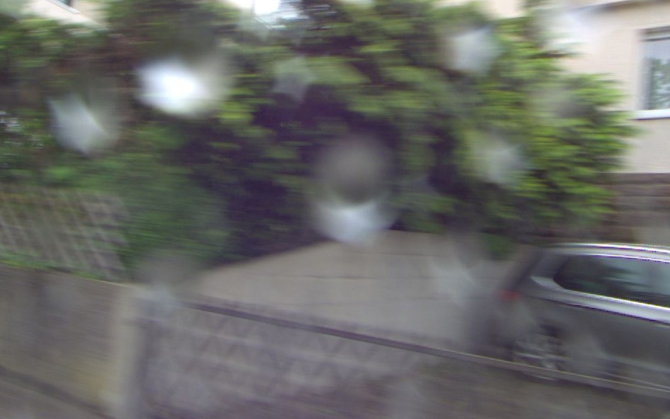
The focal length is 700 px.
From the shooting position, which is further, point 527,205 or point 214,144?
point 527,205

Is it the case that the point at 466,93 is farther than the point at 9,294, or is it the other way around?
the point at 466,93

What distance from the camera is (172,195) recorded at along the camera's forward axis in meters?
5.00

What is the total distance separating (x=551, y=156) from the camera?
29.5ft

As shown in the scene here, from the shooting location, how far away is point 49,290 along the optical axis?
4976mm

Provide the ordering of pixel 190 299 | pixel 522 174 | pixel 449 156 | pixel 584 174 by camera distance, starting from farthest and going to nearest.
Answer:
pixel 584 174 > pixel 522 174 > pixel 449 156 > pixel 190 299

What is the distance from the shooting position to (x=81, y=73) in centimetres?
531

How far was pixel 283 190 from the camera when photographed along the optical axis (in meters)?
5.56

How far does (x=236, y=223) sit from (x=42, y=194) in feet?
5.22

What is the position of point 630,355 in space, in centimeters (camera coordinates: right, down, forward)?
(303, 146, 737)

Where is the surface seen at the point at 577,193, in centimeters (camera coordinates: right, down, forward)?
(312, -19, 930)

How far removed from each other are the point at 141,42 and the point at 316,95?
130 centimetres

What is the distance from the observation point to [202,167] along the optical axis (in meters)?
6.20

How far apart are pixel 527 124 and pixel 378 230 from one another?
2.01m

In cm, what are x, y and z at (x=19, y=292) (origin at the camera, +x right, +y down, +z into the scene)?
(-241, 61, 514)

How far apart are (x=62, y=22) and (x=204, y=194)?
5.49 feet

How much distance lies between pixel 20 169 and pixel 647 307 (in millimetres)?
6242

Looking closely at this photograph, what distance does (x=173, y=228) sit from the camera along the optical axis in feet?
16.2

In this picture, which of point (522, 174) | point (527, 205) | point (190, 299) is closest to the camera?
point (190, 299)

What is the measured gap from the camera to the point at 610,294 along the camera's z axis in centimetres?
790

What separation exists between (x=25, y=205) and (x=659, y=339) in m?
6.12

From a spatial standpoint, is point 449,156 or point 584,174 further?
point 584,174

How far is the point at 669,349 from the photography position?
7.15 meters
